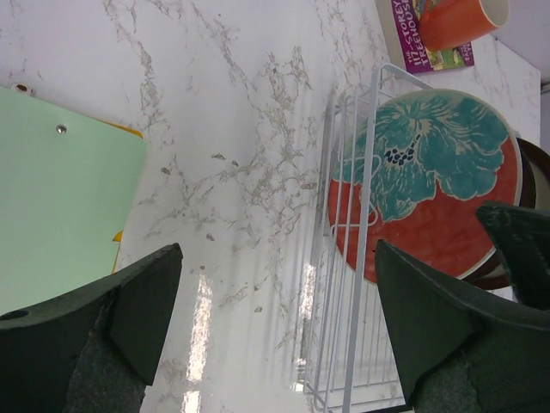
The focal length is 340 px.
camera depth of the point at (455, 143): 13 inches.
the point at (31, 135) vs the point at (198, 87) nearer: The point at (31, 135).
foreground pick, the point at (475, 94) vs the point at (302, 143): The point at (302, 143).
